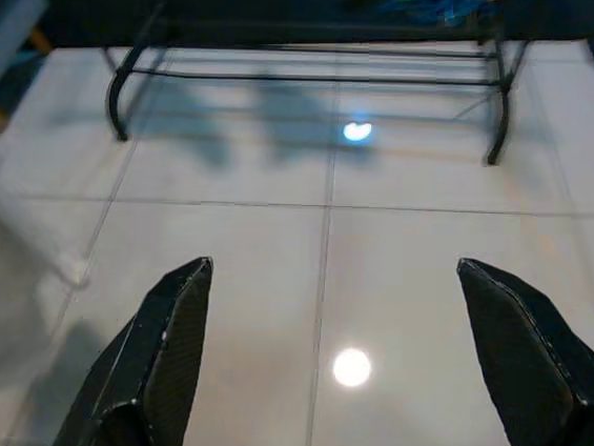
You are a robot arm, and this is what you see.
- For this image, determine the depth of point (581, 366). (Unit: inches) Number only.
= 2.9
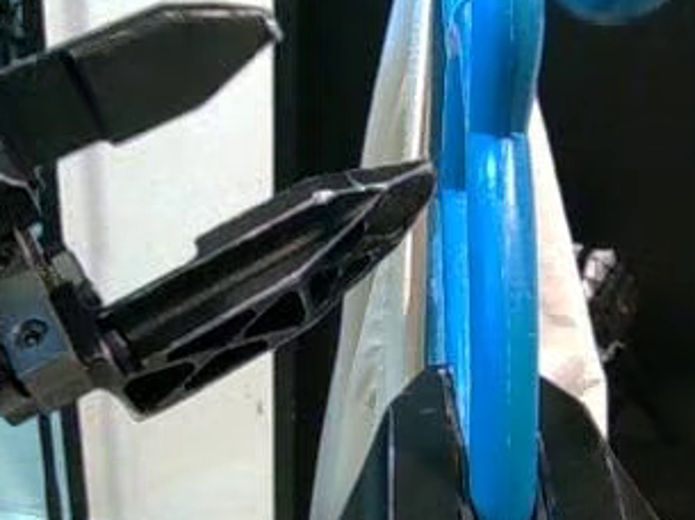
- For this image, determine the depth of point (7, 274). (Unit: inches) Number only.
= 6.4
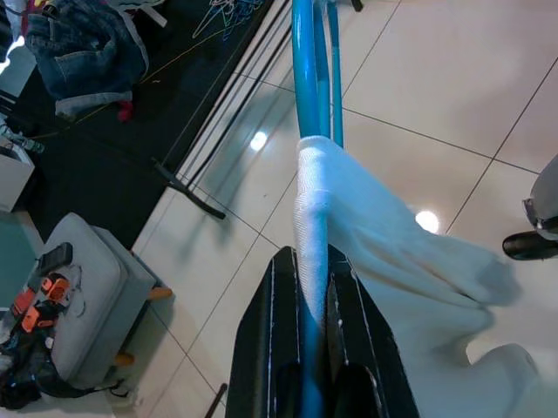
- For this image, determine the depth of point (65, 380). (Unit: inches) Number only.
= 38.6
